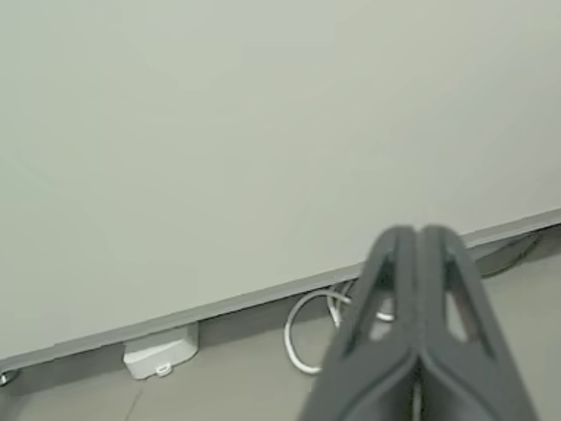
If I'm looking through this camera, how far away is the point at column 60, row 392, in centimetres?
109.2

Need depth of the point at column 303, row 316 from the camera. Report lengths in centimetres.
99.8

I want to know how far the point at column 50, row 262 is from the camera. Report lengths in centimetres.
96.3

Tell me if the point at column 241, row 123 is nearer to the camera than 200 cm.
Yes.

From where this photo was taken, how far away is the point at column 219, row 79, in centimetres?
79.3

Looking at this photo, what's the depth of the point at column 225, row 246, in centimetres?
91.2

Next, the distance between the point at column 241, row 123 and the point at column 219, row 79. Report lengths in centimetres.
5.5

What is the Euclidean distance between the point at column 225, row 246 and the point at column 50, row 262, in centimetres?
22.3

